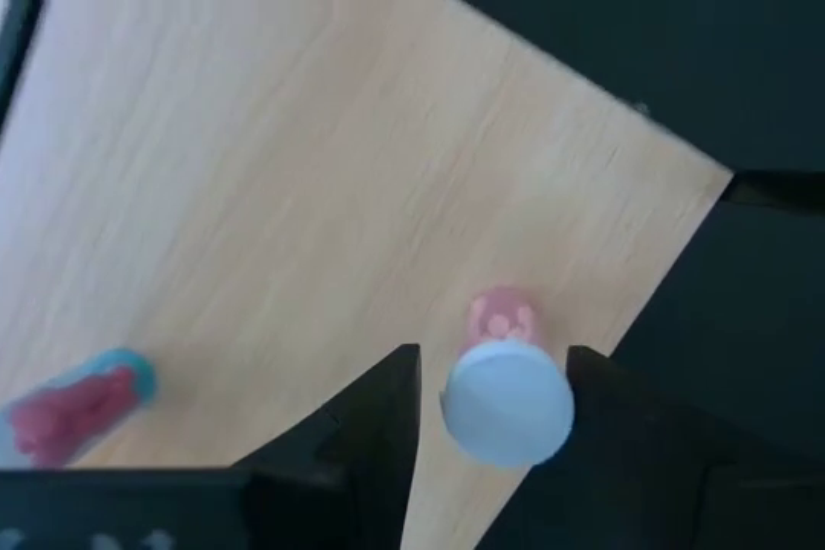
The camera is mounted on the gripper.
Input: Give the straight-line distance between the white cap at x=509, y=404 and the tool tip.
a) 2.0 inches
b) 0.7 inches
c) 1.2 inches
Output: b
